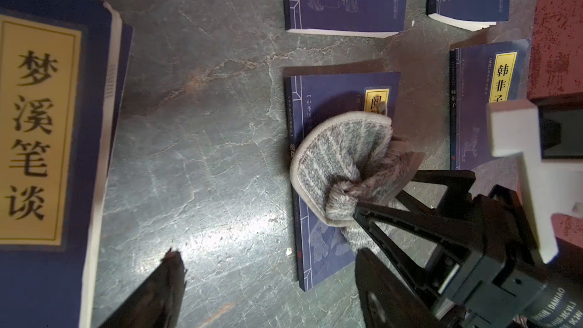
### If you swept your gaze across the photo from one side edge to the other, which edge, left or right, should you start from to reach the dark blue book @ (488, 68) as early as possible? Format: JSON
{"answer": "right"}

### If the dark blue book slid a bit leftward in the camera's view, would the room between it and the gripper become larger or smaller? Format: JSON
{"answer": "smaller"}

